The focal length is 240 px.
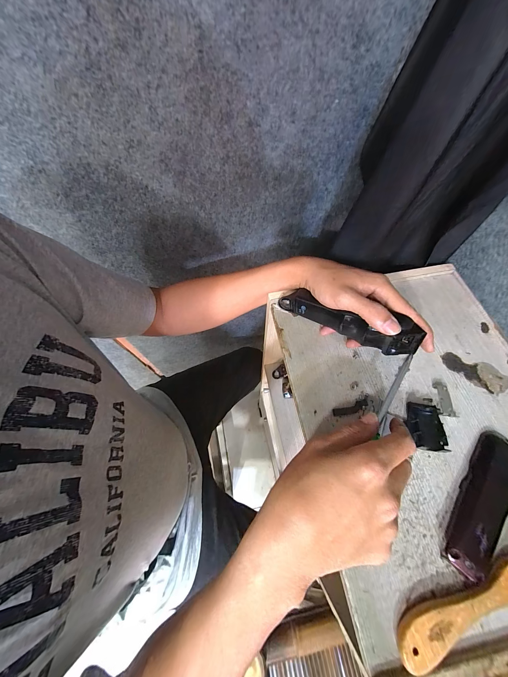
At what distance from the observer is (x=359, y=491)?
0.564 feet

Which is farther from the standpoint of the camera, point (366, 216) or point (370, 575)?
point (366, 216)

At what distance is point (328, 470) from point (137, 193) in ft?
1.494

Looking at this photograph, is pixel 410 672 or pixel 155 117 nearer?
pixel 410 672

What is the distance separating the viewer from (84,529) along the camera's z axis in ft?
0.690

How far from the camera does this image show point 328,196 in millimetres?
456

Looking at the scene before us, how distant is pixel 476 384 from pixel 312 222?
0.402 metres

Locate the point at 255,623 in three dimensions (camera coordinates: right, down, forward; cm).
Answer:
(0.1, 20.1, 16.6)

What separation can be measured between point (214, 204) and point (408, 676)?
59.4 centimetres

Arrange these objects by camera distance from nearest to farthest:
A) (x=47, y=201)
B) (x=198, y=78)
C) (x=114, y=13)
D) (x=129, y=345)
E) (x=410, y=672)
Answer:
(x=410, y=672) → (x=114, y=13) → (x=198, y=78) → (x=47, y=201) → (x=129, y=345)

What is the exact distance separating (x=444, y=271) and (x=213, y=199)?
0.398 meters

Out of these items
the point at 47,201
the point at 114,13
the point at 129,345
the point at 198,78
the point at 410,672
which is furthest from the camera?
the point at 129,345

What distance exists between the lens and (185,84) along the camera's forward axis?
280mm

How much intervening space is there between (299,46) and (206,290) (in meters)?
0.310

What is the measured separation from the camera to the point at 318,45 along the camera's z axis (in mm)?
278

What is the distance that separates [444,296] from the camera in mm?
359

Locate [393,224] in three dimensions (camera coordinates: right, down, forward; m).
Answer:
(0.179, -0.146, 0.301)

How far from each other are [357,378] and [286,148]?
362 mm

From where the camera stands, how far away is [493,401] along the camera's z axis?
0.287 metres

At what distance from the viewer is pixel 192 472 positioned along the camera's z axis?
50.4 centimetres

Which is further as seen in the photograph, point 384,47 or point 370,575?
point 384,47

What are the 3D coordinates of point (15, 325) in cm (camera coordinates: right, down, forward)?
(-20.9, -1.1, 20.6)

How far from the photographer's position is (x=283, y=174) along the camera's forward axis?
0.397m
